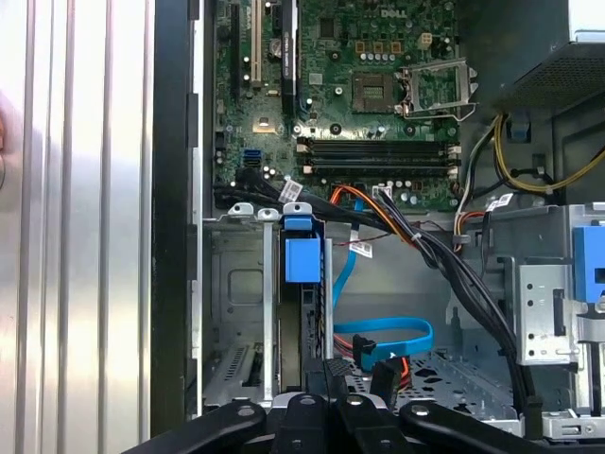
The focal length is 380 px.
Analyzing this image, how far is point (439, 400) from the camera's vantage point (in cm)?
27.4

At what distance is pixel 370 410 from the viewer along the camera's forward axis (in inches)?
4.39

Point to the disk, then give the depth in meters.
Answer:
(308,323), 0.231 meters

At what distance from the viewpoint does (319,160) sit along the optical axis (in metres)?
0.362

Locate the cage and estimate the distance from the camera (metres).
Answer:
(233, 285), 0.378 metres

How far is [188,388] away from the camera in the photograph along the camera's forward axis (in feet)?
0.687

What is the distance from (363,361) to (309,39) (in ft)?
1.068

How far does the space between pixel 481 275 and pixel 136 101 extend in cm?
36.9

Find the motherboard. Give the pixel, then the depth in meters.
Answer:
(360, 95), 0.375 meters

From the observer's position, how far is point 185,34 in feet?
0.697

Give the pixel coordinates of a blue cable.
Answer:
[386,323]

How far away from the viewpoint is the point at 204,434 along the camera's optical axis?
99 mm

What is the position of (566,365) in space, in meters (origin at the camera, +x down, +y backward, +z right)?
(0.084, -0.234, 0.168)

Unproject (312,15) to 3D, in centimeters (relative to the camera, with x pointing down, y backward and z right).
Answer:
(-22.1, -37.9, 1.2)

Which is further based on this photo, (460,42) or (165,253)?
(460,42)

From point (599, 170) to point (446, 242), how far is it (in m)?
0.143

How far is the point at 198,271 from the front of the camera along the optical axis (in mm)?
214

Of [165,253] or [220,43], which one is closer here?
[165,253]

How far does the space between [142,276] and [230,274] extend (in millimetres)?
89

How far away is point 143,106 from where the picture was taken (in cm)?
38.5

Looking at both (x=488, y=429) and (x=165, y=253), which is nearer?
(x=488, y=429)
